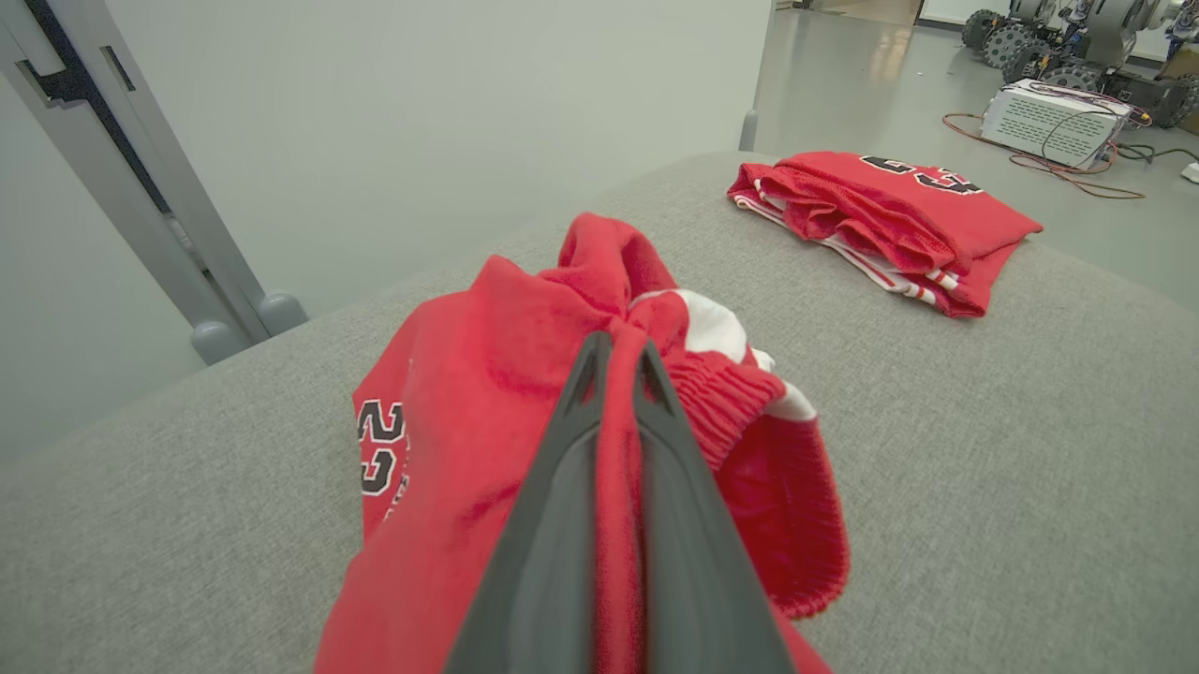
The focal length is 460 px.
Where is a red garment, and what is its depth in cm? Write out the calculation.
Pixel: (913, 223)
Opposite edges: (790, 157), (997, 275)
Span in the image = sqrt((997 - 790)^2 + (275 - 157)^2) = 238 px
Real span: about 16.3 cm
Depth = focal length * real span / span in the image = 460 * 16.3 / 238 = 31.5 cm
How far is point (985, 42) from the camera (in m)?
2.505
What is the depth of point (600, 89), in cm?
69.5
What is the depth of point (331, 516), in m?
0.179
